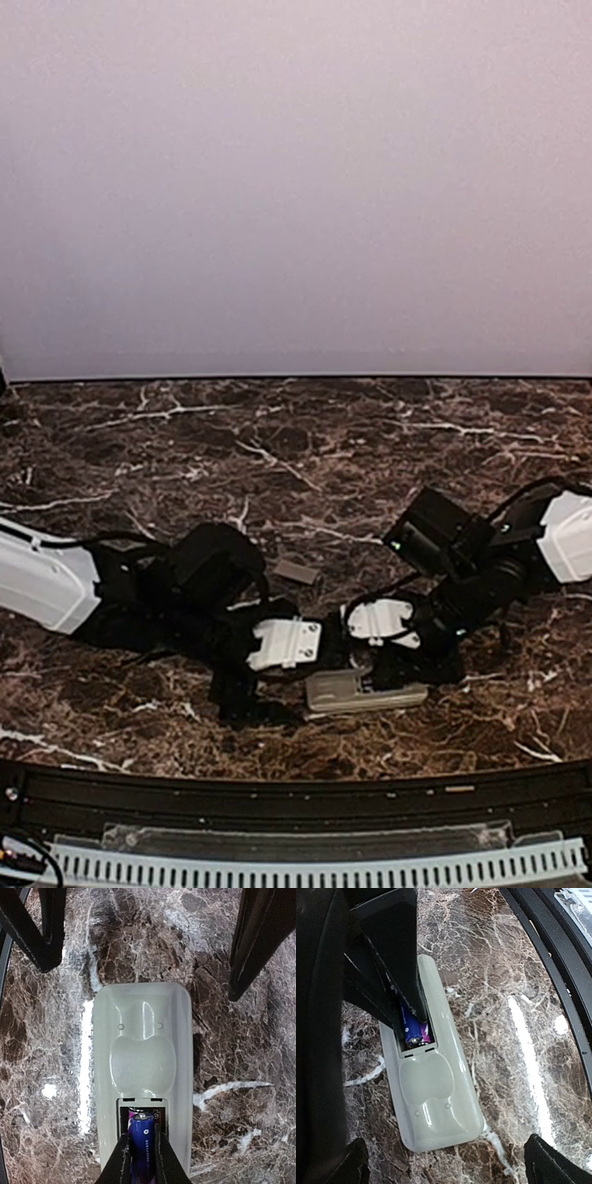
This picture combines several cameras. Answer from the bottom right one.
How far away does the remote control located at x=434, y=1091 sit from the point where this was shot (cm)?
~11.2cm
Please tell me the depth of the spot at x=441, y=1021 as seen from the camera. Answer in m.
~0.126m
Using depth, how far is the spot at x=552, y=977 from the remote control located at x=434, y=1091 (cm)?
~12.3cm
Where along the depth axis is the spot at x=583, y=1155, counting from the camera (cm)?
~10.4cm
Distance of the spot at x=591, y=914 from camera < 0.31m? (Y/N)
Y
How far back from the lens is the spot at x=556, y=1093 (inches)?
~4.8in
